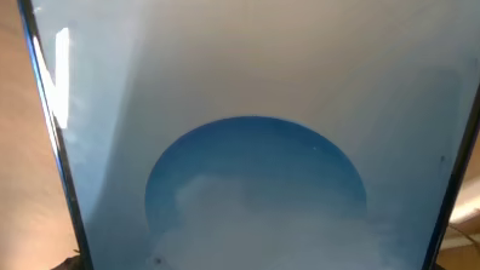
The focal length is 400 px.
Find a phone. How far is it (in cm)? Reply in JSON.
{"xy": [266, 67], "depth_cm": 6.4}
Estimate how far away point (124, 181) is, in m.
0.075
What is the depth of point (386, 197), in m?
0.075
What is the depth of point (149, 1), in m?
0.060
